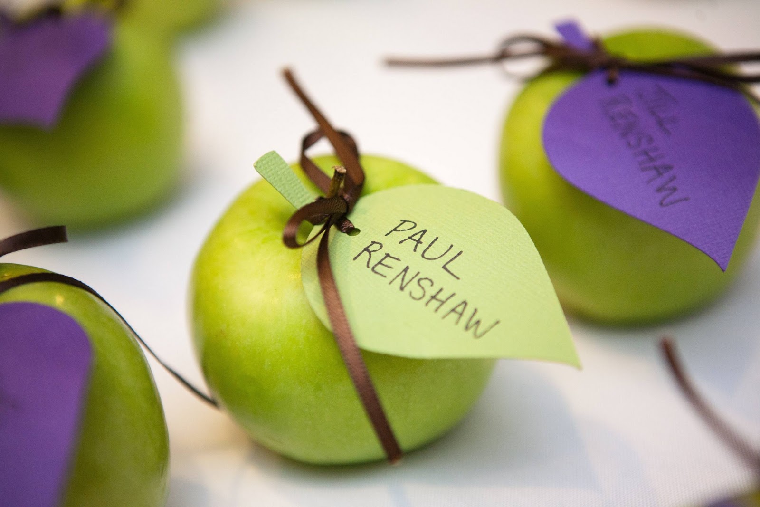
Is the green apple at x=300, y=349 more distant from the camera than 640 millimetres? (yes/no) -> No.
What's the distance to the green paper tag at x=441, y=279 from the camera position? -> About 26.2 centimetres.
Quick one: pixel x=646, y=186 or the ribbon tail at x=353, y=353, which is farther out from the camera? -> It's pixel x=646, y=186.
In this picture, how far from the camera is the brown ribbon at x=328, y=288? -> About 26.5 centimetres.
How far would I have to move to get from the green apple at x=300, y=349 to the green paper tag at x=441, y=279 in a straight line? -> The distance is about 4.2 centimetres.
